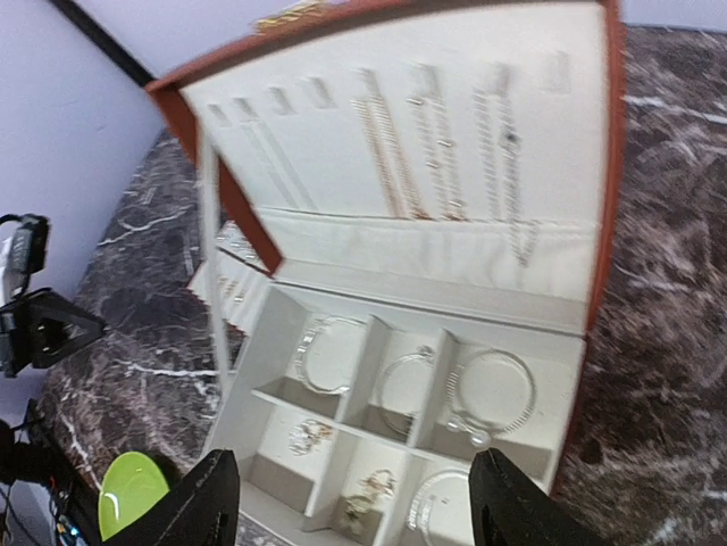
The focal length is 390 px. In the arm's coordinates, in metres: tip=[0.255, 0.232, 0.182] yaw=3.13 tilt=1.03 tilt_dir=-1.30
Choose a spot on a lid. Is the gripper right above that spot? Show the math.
Lid: at (420, 152)
Spot straight below the gripper: (457, 469)
Gap right in the picture ≈ 0.022 m (measured parallel to the ground, though from here the point appears left of the landing spot)
Gap up in the picture ≈ 0.131 m
Picture right, in the arm's axes = (cos(yaw), sin(yaw)) = (cos(3.13), sin(3.13)) = (-1.000, 0.012)
Picture up, in the arm's axes = (-sin(yaw), cos(yaw)) = (-0.012, -1.000)
Move = gap right × picture right + gap up × picture up = 0.022 × (-1.000, 0.012) + 0.131 × (-0.012, -1.000) = (-0.024, -0.131) m
Target = tip + move = (0.255, 0.232) + (-0.024, -0.131) = (0.231, 0.101) m
Length of the move = √((-0.024)² + (-0.131)²) = 0.133 m
Lined up (within 0.02 m)? 0.133 ≥ 0.02, so no
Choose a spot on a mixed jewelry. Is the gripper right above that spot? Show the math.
Mixed jewelry: at (481, 429)
Spot straight below the gripper: (457, 469)
Gap right in the picture ≈ 0.014 m
Gap up in the picture ≈ 0.025 m
Picture right, in the arm's axes = (cos(yaw), sin(yaw)) = (cos(3.13), sin(3.13)) = (-1.000, 0.012)
Picture up, in the arm's axes = (-sin(yaw), cos(yaw)) = (-0.012, -1.000)
Move = gap right × picture right + gap up × picture up = 0.014 × (-1.000, 0.012) + 0.025 × (-0.012, -1.000) = (-0.014, -0.025) m
Target = tip + move = (0.255, 0.232) + (-0.014, -0.025) = (0.241, 0.207) m
Length of the move = √((-0.014)² + (-0.025)²) = 0.029 m
Lined up (within 0.02 m)? 0.029 ≥ 0.02, so no
